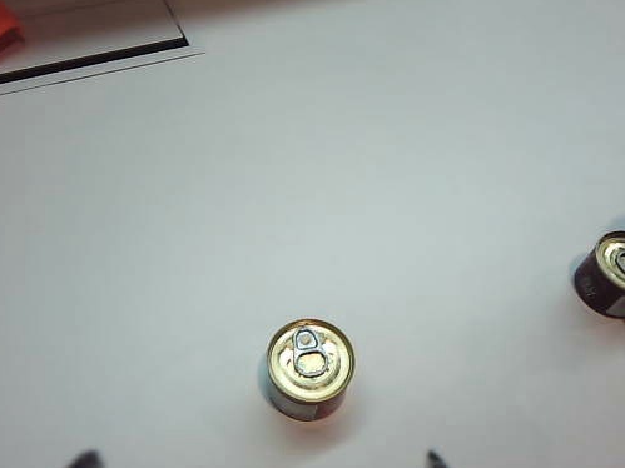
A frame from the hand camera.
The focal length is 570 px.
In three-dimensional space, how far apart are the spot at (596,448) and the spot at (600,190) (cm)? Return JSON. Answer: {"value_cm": 23.2}
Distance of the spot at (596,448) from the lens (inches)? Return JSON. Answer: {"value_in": 14.3}
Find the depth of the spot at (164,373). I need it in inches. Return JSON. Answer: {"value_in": 14.6}
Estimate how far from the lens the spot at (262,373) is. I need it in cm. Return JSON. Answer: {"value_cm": 37.7}
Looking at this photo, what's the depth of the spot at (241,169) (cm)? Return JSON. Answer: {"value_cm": 48.1}
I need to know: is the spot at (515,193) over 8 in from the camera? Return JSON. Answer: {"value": true}
